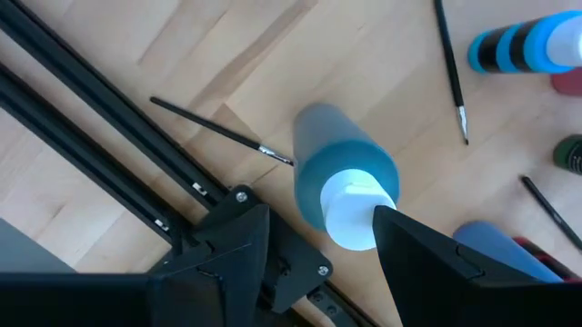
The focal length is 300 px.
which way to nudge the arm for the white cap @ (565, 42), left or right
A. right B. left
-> A
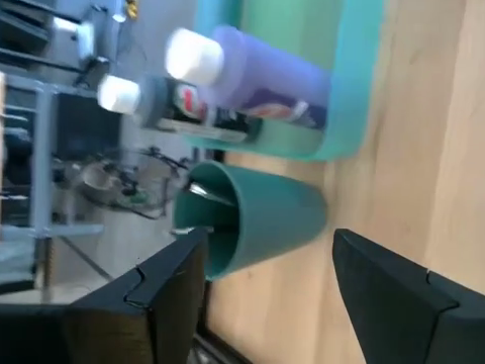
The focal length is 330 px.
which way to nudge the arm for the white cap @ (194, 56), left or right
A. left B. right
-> A
